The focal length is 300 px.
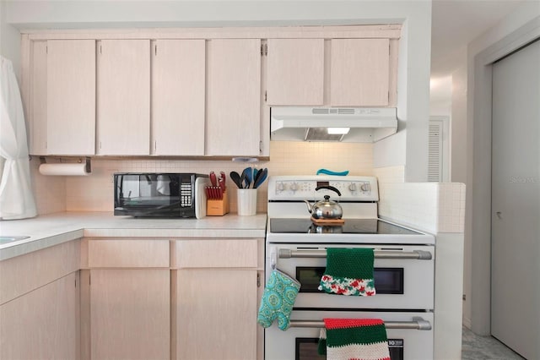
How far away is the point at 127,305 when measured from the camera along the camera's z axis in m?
1.59

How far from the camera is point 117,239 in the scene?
5.19 ft

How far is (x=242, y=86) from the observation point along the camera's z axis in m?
1.94

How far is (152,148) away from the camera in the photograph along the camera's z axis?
197 centimetres

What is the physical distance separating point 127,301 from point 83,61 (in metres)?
1.53

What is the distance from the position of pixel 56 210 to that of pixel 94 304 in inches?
40.5

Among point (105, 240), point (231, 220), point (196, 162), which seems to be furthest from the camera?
point (196, 162)

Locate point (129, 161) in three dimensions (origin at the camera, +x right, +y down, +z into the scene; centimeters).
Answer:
(-107, -14, 228)

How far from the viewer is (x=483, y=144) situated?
232cm

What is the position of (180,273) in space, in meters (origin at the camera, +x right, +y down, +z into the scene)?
(-0.47, 0.49, 1.58)

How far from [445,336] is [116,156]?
2.21 meters

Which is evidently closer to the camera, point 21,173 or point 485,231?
point 21,173

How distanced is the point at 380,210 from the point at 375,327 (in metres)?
0.90

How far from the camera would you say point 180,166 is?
7.48 feet

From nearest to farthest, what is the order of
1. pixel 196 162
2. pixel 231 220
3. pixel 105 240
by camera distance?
pixel 105 240 → pixel 231 220 → pixel 196 162

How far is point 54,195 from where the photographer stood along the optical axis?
223 cm

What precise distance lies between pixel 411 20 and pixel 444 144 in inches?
127

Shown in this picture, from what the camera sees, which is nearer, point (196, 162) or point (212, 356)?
point (212, 356)

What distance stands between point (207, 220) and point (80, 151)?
98 centimetres

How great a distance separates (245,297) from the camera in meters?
1.58

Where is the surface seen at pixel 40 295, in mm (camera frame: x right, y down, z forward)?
(-1033, 519, 1346)

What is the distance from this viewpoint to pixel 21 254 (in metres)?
1.22

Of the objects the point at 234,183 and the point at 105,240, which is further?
the point at 234,183
